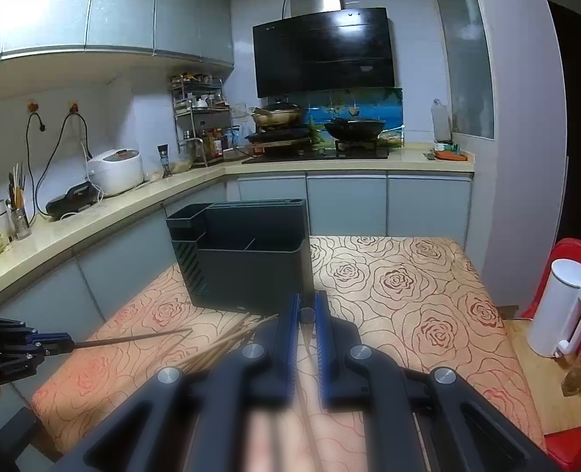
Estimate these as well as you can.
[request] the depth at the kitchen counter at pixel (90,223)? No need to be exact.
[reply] Approx. 68 cm.
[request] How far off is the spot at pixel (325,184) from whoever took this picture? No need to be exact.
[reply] Approx. 119 cm.
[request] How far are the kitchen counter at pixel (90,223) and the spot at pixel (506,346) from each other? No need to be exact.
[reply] Approx. 103 cm.
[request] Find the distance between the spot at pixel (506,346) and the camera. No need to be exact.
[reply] Approx. 25 cm.
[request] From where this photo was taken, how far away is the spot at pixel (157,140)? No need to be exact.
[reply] Approx. 133 cm.
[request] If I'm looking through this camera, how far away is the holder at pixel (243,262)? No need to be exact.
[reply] Approx. 37 cm.
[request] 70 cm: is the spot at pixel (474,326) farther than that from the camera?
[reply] Nope.
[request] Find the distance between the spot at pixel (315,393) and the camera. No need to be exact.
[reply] Approx. 27 cm.
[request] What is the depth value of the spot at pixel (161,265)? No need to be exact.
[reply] Approx. 99 cm.
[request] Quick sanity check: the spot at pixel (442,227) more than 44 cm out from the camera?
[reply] Yep.
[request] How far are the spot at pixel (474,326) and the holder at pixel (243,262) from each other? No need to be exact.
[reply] Approx. 35 cm.
